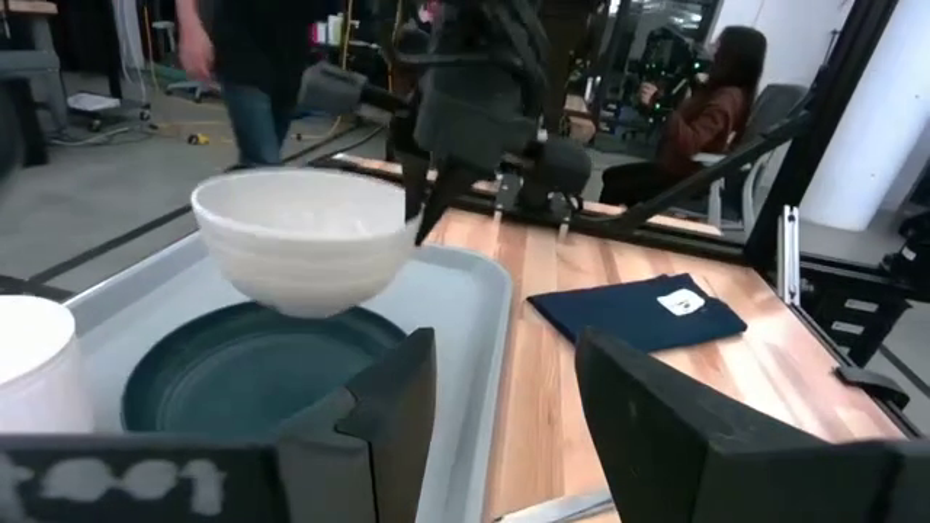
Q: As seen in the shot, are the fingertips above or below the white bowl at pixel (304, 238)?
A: Below.
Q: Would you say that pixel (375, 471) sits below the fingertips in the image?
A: Yes.
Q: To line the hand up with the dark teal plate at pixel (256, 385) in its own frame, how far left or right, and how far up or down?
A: 16.7 centimeters left, then 14.5 centimeters down.
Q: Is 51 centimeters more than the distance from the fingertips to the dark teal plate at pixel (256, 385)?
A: Yes.
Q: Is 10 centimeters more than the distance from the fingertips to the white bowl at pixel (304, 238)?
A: No.
